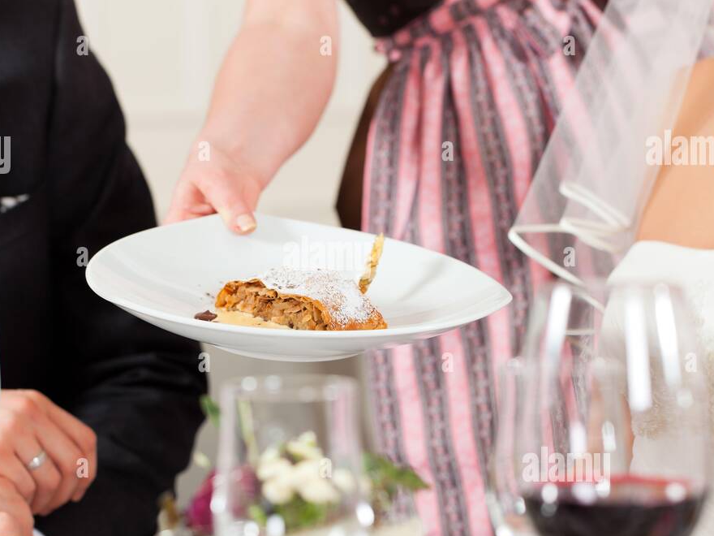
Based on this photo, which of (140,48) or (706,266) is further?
(140,48)

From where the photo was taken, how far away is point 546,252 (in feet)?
5.58

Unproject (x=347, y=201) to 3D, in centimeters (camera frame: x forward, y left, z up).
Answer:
(224, 2, 14)

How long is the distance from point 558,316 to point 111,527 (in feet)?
4.05

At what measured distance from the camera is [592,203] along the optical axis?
1.61m

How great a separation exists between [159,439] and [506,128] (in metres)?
0.84

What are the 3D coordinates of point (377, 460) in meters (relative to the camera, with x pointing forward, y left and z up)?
(1.04, -0.02, -0.19)

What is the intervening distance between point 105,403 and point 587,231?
0.82 m

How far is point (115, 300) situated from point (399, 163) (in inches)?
48.4

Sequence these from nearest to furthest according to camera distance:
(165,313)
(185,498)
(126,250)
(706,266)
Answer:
(165,313) < (126,250) < (706,266) < (185,498)

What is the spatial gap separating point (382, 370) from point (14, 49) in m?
0.91

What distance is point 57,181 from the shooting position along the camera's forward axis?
192 centimetres

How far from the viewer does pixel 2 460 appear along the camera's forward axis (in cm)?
135

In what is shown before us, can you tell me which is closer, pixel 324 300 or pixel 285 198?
pixel 324 300

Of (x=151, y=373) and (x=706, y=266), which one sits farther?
(x=151, y=373)

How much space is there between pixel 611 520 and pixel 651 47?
1.19 meters

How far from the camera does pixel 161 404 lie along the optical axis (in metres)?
1.78

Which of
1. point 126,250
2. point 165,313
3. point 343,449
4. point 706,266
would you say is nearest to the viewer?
point 343,449

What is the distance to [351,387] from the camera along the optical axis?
1.76 feet

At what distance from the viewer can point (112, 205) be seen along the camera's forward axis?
6.32 ft

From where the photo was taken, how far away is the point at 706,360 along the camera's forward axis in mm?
1364

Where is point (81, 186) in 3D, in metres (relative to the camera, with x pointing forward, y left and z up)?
(1.93, 0.50, 0.15)

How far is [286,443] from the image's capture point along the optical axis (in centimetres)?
52
